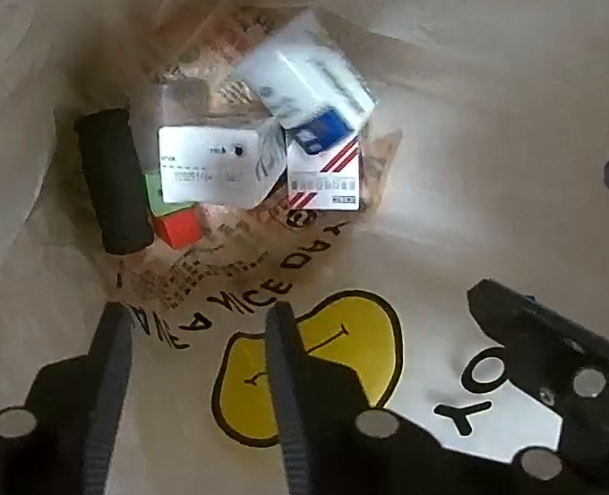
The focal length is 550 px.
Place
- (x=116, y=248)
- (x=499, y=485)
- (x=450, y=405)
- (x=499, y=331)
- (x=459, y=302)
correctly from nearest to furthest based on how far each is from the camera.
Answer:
(x=499, y=485) < (x=499, y=331) < (x=450, y=405) < (x=459, y=302) < (x=116, y=248)

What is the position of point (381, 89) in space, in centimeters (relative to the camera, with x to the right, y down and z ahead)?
(4.8, -9.2, 31.7)

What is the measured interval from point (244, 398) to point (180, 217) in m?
0.134

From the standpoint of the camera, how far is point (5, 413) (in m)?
0.077

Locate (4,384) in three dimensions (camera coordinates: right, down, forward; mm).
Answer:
(-79, 39, 129)

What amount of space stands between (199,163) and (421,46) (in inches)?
4.57

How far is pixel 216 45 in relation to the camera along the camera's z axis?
33.3cm

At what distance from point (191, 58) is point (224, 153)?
0.117 meters

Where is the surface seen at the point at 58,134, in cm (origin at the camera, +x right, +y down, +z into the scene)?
(-13.6, -6.2, 27.9)

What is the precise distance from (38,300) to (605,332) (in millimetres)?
216

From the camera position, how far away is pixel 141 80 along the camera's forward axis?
32.2 centimetres

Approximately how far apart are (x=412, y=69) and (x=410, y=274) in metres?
0.104

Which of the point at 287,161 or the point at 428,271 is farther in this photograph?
the point at 287,161

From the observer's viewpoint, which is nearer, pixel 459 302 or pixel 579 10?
pixel 579 10

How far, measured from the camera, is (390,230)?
322mm

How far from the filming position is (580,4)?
0.142m

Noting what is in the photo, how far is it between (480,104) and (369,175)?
0.113m

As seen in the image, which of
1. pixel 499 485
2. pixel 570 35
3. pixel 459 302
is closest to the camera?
pixel 499 485

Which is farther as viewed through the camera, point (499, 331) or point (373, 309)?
point (373, 309)

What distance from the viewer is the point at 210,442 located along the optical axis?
0.228 metres

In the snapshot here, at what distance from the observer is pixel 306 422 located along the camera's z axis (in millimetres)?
87

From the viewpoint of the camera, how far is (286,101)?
285 millimetres

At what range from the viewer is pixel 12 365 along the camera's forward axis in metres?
0.139
